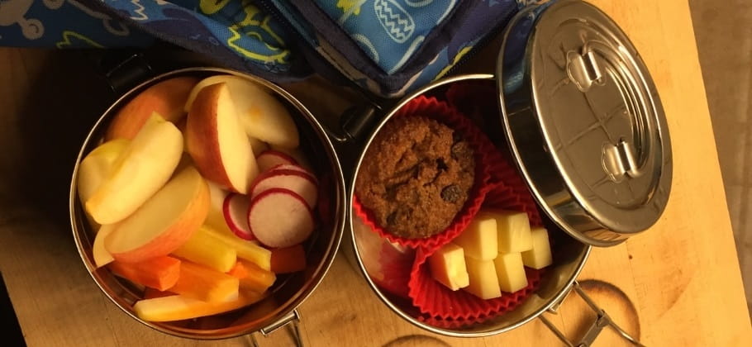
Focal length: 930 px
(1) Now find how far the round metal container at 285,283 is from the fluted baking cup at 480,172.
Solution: Close to 11.8 centimetres.
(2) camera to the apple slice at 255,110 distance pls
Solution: 45.0 centimetres or so.
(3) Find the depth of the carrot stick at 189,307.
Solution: Roughly 44.0 centimetres from the viewpoint.
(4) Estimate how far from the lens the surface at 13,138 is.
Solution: About 45.6 centimetres.
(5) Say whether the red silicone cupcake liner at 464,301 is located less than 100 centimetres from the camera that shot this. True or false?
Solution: True
